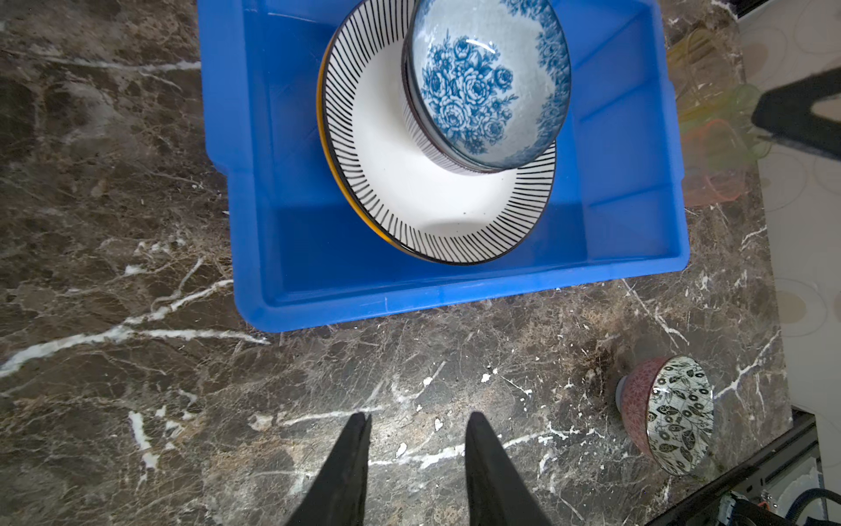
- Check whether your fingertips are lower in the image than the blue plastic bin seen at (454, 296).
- Yep
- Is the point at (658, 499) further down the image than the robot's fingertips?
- Yep
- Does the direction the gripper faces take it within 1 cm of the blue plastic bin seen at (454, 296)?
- Nope
